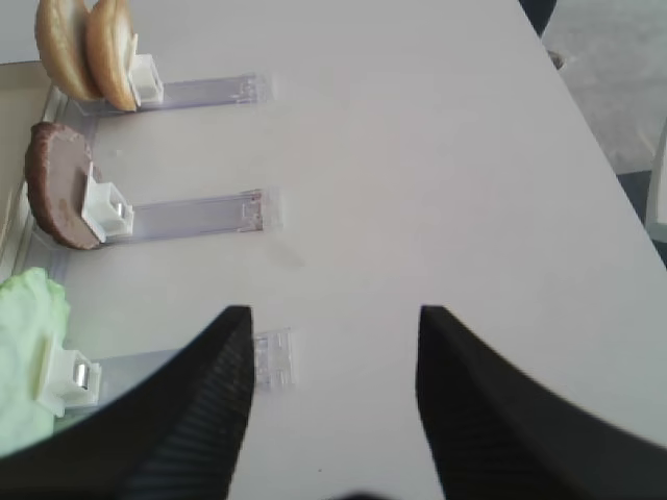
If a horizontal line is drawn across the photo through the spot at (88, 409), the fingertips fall above it.
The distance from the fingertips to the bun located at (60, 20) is 38cm.
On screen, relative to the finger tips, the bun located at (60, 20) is higher.
